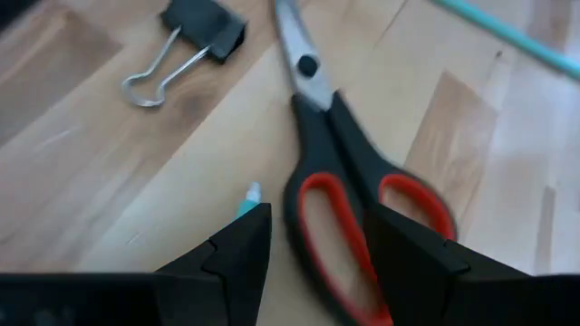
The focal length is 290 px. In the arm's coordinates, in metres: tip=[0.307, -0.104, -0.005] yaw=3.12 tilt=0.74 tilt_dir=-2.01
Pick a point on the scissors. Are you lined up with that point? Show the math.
Scissors: at (349, 196)
Going straight down, the gripper lands at: (312, 218)
Offset right in the picture ≈ 0.014 m
Offset up in the picture ≈ 0.009 m
Picture right, in the arm's axes = (cos(yaw), sin(yaw)) = (cos(3.12), sin(3.12)) = (-1.000, 0.022)
Picture up, in the arm's axes = (-sin(yaw), cos(yaw)) = (-0.022, -1.000)
Move = offset right · picture right + offset up · picture up = 0.014 · (-1.000, 0.022) + 0.009 · (-0.022, -1.000) = (-0.014, -0.009) m
New position = tip + move = (0.307, -0.104) + (-0.014, -0.009) = (0.293, -0.113) m
Distance to move = √((-0.014)² + (-0.009)²) = 0.017 m
Lined up (within 0.02 m)? 0.017 < 0.02, so yes
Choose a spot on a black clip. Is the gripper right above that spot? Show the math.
Black clip: at (196, 36)
Going straight down, the gripper lands at: (312, 218)
Offset right in the picture ≈ -0.052 m
Offset up in the picture ≈ 0.070 m
Picture right, in the arm's axes = (cos(yaw), sin(yaw)) = (cos(3.12), sin(3.12)) = (-1.000, 0.022)
Picture up, in the arm's axes = (-sin(yaw), cos(yaw)) = (-0.022, -1.000)
Move = offset right · picture right + offset up · picture up = -0.052 · (-1.000, 0.022) + 0.070 · (-0.022, -1.000) = (0.050, -0.071) m
New position = tip + move = (0.307, -0.104) + (0.050, -0.071) = (0.357, -0.175) m
Distance to move = √(0.050² + (-0.071)²) = 0.087 m
Lined up (within 0.02 m)? 0.087 ≥ 0.02, so no
